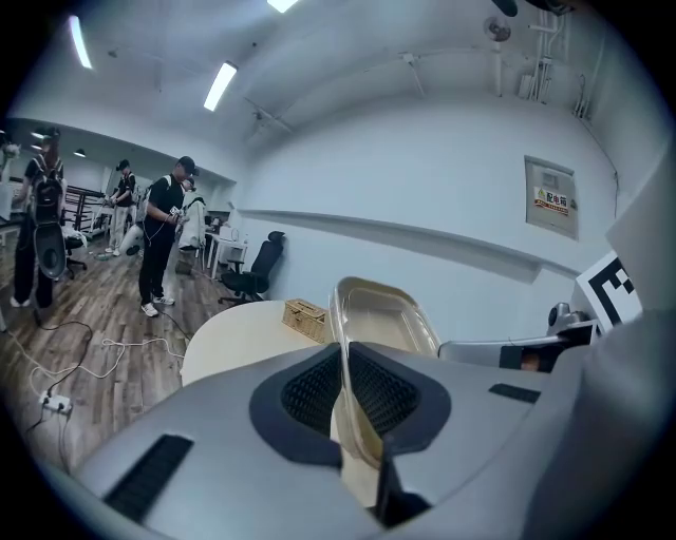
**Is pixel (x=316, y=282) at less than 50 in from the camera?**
No

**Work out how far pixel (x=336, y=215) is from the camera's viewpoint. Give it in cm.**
Around 153.2 cm

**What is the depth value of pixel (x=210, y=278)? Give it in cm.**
Around 255.0 cm

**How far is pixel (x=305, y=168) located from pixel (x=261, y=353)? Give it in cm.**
Around 218.8 cm

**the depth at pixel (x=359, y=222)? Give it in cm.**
Around 150.2 cm

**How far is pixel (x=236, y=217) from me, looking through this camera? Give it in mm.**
Around 3279 mm

